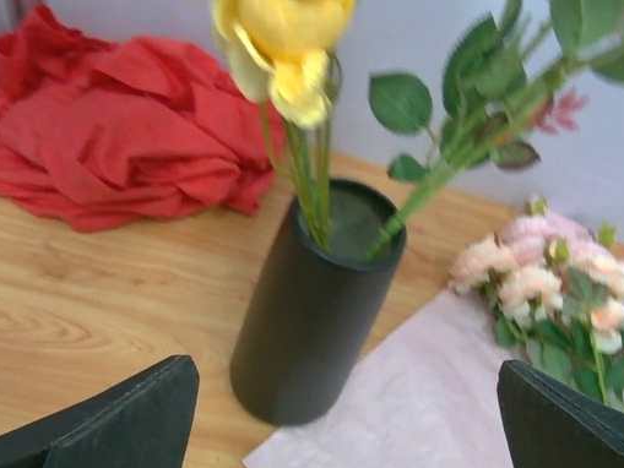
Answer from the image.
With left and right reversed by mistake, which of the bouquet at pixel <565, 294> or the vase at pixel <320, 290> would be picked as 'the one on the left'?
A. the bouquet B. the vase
A. the bouquet
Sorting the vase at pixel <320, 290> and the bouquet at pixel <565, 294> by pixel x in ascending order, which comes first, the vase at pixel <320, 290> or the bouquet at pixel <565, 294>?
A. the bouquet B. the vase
B. the vase
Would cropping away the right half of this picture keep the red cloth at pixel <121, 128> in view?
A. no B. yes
B. yes
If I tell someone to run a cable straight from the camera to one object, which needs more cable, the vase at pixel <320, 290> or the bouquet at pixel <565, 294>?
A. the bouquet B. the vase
A. the bouquet
